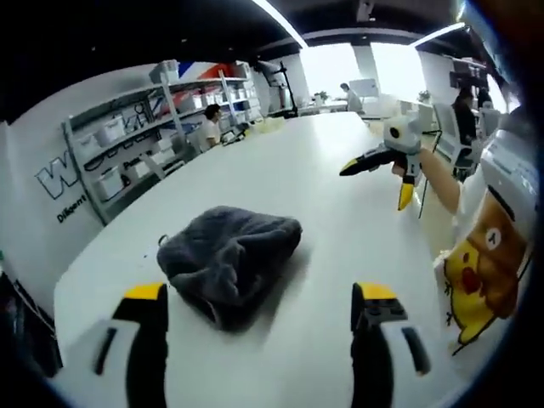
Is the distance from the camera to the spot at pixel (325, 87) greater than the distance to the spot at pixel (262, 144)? Yes.
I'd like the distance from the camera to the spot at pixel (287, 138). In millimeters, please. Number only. 1043
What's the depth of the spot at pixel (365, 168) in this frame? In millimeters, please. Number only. 341
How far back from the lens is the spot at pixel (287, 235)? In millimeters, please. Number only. 240
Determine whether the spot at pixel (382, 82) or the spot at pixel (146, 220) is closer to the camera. spot at pixel (146, 220)
